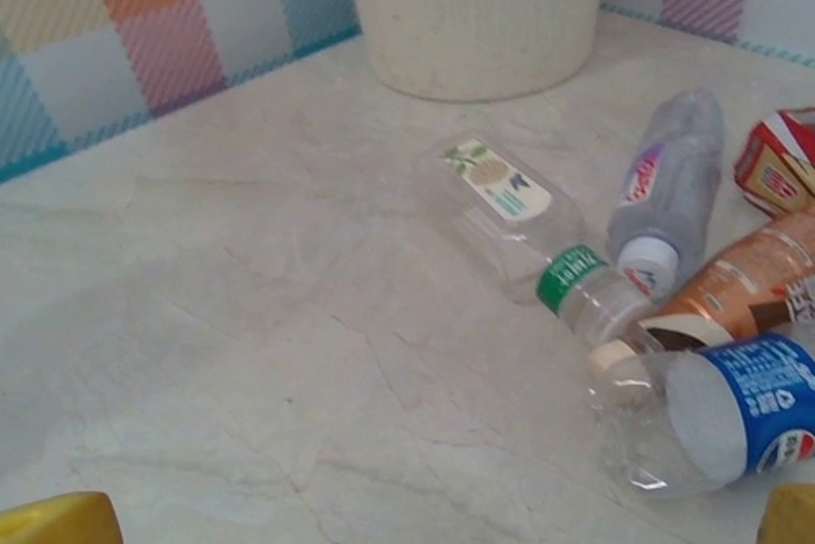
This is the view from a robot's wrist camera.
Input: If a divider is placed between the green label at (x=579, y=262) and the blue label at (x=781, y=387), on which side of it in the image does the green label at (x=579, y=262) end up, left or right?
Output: left
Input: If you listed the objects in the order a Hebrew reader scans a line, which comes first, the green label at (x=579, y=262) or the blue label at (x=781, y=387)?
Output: the blue label
